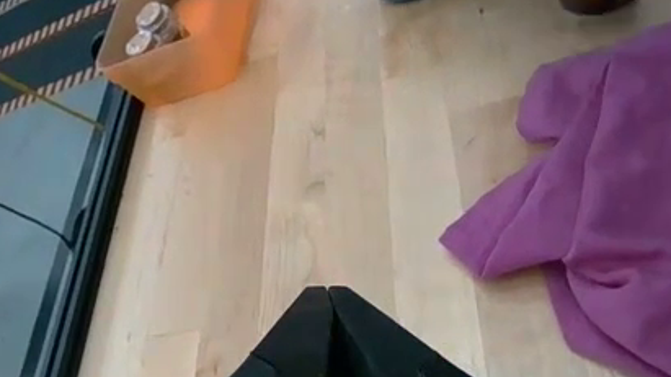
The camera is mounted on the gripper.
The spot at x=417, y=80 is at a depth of 16 in.
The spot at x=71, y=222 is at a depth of 73 in.
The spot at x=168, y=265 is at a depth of 16 in.
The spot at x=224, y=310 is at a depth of 14 in.
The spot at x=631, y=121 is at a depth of 12 in.
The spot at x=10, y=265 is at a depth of 74 in.
